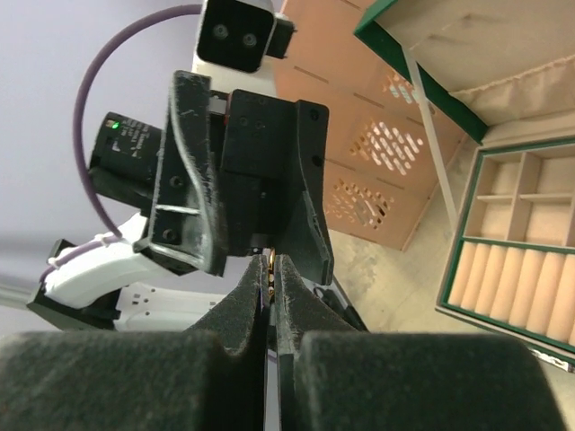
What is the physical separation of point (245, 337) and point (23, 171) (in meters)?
0.789

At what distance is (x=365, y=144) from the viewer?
0.476 meters

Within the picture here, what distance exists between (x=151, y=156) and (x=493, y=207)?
31.2 cm

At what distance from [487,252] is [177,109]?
0.293 m

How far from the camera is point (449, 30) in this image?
0.309m

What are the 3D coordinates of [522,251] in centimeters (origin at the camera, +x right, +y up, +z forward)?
(19.1, -3.0, 32.1)

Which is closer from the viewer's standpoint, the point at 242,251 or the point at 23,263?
the point at 242,251

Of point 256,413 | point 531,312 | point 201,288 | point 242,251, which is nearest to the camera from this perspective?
point 256,413

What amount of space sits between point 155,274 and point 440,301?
284mm

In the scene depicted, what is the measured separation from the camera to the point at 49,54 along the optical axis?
632 mm

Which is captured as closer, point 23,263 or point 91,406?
point 91,406

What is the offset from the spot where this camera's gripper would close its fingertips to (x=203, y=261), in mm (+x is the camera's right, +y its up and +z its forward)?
(-29, -2, 12)

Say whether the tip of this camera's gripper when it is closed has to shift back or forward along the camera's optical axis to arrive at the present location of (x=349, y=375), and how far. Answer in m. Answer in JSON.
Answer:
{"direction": "back", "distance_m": 0.118}

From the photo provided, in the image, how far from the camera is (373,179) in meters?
0.496

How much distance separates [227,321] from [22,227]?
819mm

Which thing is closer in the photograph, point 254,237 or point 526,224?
point 254,237

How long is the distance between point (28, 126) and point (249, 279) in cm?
73.0

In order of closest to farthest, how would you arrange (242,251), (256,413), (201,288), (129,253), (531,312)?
(256,413) → (242,251) → (531,312) → (129,253) → (201,288)

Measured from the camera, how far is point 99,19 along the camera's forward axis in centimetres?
63.0

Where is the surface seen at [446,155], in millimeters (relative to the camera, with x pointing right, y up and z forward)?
(203, 76, 504)

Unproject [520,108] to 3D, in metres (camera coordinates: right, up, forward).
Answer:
(0.198, 0.091, 0.336)

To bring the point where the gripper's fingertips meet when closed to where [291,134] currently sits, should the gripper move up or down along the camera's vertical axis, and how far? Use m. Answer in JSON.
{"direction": "up", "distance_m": 0.067}

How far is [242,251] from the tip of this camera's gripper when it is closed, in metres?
0.087

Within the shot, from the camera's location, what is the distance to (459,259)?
0.378 m

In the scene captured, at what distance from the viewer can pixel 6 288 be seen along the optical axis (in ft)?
2.501

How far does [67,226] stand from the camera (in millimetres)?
748

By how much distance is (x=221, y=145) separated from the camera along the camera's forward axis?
23.3cm
